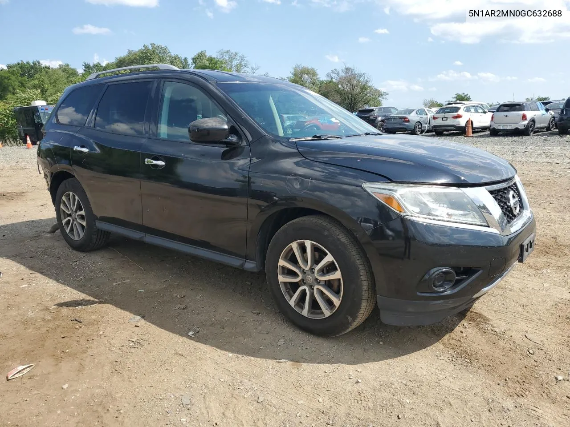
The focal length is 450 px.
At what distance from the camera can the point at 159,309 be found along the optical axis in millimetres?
3688

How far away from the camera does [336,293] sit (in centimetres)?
296

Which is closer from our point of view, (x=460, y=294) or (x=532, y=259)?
(x=460, y=294)

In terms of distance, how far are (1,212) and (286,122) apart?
19.9 ft

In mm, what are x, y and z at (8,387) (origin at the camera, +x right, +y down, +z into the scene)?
(-1667, 1049, 2695)

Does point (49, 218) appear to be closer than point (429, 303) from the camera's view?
No

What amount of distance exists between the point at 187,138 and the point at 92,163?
1381 mm

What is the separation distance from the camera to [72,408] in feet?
8.18

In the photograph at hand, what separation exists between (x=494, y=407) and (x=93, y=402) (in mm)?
2236

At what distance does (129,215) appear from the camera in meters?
4.22

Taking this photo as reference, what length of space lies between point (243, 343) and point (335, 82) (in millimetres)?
58252

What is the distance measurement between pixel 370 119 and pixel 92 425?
25.8 m

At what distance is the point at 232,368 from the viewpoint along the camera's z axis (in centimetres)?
284

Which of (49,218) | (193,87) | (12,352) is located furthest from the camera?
(49,218)

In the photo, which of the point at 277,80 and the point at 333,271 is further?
the point at 277,80

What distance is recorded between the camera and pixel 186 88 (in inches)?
151

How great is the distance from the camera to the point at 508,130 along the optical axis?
66.3ft

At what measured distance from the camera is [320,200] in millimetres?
2865

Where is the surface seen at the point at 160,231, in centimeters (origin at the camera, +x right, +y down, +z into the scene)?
(-111, 16, 397)

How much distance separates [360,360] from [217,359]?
94 cm

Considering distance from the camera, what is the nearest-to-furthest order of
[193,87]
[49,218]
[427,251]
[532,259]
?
[427,251] → [193,87] → [532,259] → [49,218]

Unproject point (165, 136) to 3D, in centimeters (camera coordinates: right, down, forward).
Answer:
(-104, -67, 388)

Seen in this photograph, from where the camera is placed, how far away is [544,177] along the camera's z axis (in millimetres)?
8773
